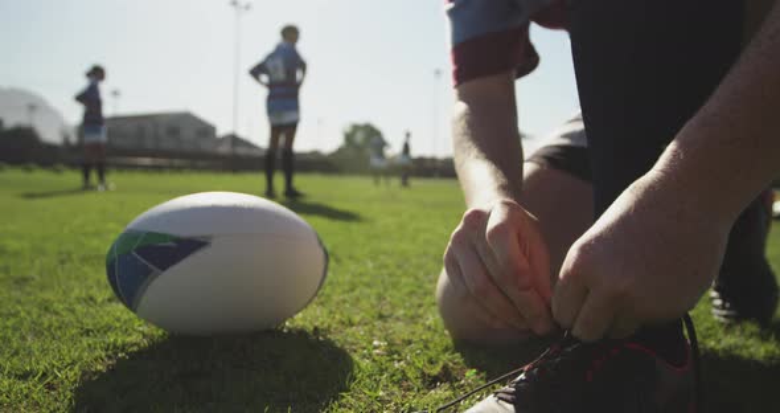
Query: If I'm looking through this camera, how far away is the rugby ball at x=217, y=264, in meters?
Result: The depth is 0.827 m.
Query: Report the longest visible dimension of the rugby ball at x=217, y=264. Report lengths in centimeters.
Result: About 27.0 cm.
